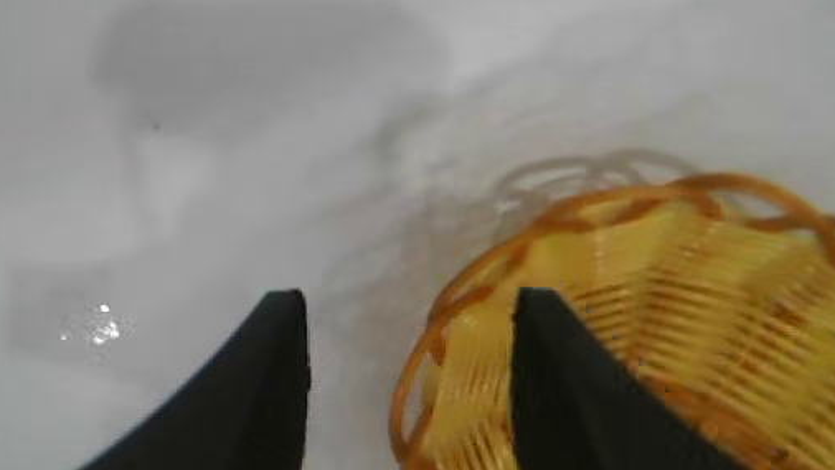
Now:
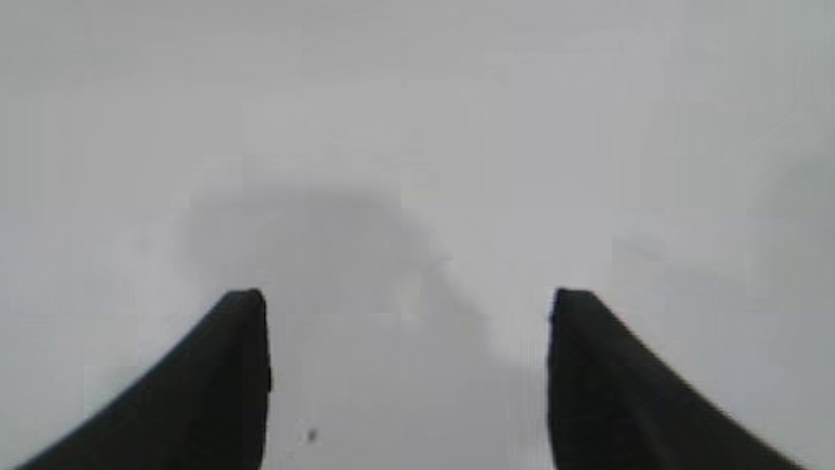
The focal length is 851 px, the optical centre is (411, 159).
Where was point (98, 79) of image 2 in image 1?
out of view
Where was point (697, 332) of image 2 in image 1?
out of view
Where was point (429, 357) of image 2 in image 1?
out of view
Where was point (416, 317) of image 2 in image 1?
out of view
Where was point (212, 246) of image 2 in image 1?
out of view
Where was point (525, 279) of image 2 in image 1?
out of view
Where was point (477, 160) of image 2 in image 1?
out of view
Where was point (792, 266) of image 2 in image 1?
out of view
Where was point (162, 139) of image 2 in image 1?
out of view
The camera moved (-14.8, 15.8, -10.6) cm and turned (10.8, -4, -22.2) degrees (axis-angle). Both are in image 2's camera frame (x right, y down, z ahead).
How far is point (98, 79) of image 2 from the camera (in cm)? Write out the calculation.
In image 1: out of view, so can't triangulate
Estimated depth ≈ 34.0 cm
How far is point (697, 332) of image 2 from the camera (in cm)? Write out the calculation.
In image 1: out of view, so can't triangulate
Estimated depth ≈ 31.2 cm
